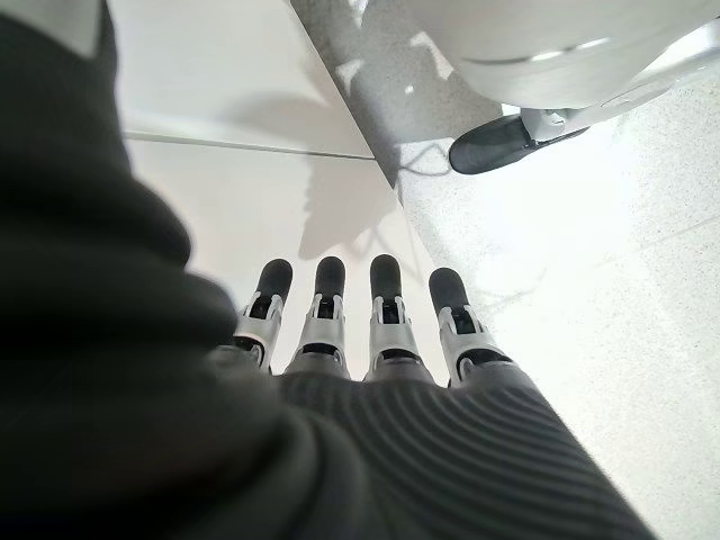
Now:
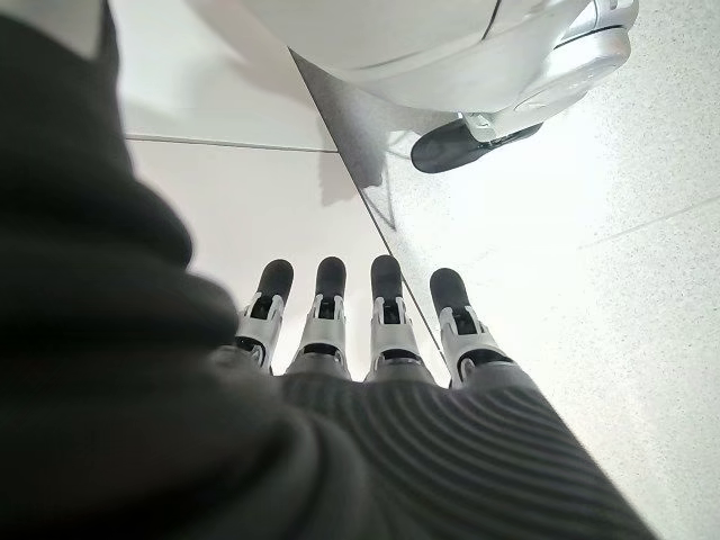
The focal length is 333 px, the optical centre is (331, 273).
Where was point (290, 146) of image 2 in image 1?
[329, 151]
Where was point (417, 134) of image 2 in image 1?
[454, 134]
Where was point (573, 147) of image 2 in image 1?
[628, 139]
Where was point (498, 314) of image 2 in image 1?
[553, 322]
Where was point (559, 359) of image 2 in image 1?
[624, 370]
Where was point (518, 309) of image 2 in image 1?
[575, 317]
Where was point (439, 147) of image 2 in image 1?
[479, 147]
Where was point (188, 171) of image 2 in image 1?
[235, 176]
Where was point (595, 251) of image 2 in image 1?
[660, 250]
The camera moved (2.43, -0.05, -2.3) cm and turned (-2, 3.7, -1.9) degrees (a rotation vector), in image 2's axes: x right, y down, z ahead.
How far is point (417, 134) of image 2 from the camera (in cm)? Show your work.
Same point in image 1: (454, 134)
Lens distortion: small
Without the rotation = (454, 134) rotated by (2, -3.7, 1.9) degrees = (436, 127)
Shift in x = 436 − 417 = 19 px
Pixels from centre = 436 − 331 = 105 px
Depth = (focal length × move right − pixels from centre × move ahead) ÷ shift = (333 × 2.43 − 105 × (-2.3)) ÷ 19 = (809.19 − (-241.5)) ÷ 19 = 1050.69 ÷ 19 = 55.3 cm
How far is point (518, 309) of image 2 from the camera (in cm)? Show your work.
Same point in image 1: (575, 317)
Lens distortion: small
Without the rotation = (575, 317) rotated by (2, -3.7, 1.9) degrees = (541, 311)
Shift in x = 541 − 518 = 23 px
Pixels from centre = 541 − 331 = 210 px
Depth = (focal length × move right − pixels from centre × move ahead) ÷ shift = (333 × 2.43 − 210 × (-2.3)) ÷ 23 = (809.19 − (-483)) ÷ 23 = 1292.19 ÷ 23 = 56.2 cm
